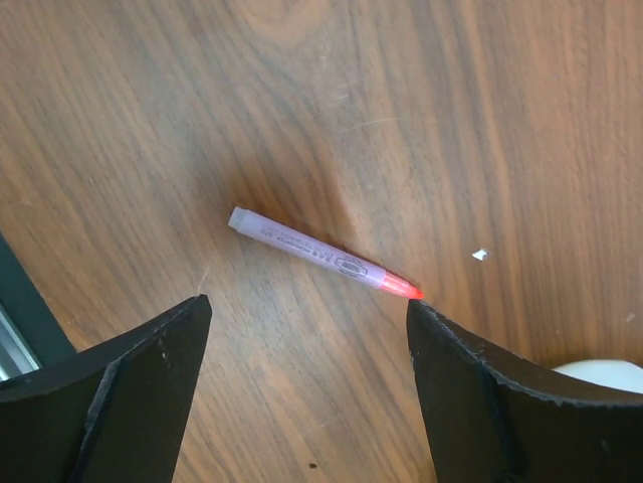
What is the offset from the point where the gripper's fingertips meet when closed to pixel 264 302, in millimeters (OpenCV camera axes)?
(-25, 5, 55)

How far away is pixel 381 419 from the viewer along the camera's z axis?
233mm

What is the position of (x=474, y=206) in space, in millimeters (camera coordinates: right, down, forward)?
(76, -20, 201)

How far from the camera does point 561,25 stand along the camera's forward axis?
181mm

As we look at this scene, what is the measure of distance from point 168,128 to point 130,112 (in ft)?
0.06

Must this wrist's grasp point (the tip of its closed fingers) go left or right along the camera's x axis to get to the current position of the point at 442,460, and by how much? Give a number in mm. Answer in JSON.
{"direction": "right", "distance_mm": 39}

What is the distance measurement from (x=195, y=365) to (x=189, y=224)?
0.257ft

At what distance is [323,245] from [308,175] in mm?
34

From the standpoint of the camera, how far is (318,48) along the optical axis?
0.17 meters

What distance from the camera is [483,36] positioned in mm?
178

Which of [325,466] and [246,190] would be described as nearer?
[246,190]

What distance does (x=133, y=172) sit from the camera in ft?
0.59

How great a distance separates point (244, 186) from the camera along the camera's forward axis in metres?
0.19

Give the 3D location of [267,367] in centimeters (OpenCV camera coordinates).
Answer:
(-3.3, 6.7, 21.4)

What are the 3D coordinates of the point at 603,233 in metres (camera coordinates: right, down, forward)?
(0.152, -0.006, 0.214)

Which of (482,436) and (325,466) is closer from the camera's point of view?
(482,436)

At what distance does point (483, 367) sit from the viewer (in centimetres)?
8.3

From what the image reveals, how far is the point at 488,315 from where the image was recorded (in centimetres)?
22.0

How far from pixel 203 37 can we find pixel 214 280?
0.364 feet

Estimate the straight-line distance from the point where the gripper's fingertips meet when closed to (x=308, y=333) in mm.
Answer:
67

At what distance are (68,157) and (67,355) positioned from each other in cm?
10.2

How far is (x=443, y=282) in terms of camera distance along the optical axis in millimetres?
212

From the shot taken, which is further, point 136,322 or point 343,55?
point 136,322

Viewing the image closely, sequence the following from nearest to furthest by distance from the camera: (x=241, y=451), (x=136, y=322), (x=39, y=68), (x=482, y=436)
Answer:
(x=482, y=436) → (x=39, y=68) → (x=136, y=322) → (x=241, y=451)

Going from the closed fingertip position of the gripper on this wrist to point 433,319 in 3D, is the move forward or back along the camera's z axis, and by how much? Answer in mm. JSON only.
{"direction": "back", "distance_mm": 31}

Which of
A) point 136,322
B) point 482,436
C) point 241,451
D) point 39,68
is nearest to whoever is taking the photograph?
point 482,436

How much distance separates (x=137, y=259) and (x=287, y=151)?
0.09 metres
